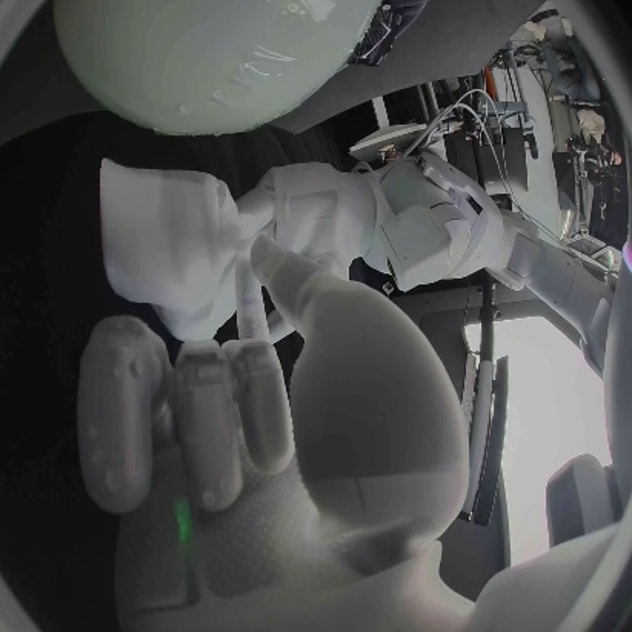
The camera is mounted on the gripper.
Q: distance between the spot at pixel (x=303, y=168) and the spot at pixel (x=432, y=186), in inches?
Around 4.9 in.

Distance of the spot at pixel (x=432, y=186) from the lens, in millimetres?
Estimated at 171 mm.

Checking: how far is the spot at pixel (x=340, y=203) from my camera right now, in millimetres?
165 mm, roughly.

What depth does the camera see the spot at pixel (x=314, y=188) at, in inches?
Somewhere near 6.2 in.

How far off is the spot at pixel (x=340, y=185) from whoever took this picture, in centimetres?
Maybe 16.6 cm.

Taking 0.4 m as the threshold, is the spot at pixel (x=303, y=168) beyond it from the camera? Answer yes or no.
No

